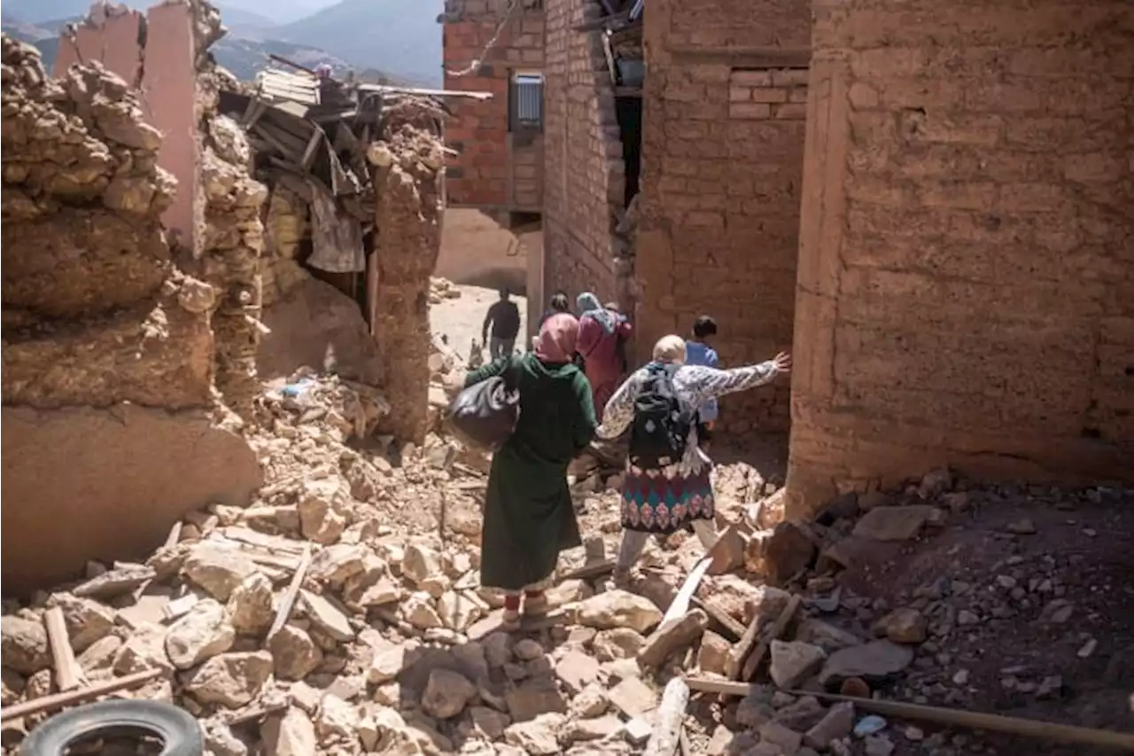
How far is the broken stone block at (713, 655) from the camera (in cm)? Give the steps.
Endpoints: (710, 630), (704, 672)
Real span ≈ 16.6 cm
Apparent span = √((710 - 704)² + (672 - 630)²) = 42 px
Focal length ≈ 1180 px
Depth = focal length · real span / apparent span = 1180 · 16.6 / 42 = 466.4 cm
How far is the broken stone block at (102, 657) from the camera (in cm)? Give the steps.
Endpoints: (80, 667), (122, 641)
Real span ≈ 18.7 cm
Apparent span = √((122 - 80)² + (667 - 641)²) = 49 px
Depth = focal length · real span / apparent span = 1180 · 18.7 / 49 = 450.3 cm
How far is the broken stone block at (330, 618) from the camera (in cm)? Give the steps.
Endpoints: (299, 592), (354, 639)
Real span ≈ 29.5 cm
Apparent span = √((354 - 299)² + (639 - 592)²) = 72 px
Depth = focal length · real span / apparent span = 1180 · 29.5 / 72 = 483.5 cm
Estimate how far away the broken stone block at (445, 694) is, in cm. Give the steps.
Endpoints: (421, 694), (476, 694)
Real span ≈ 21.1 cm
Apparent span = 476 - 421 = 55 px
Depth = focal length · real span / apparent span = 1180 · 21.1 / 55 = 452.7 cm
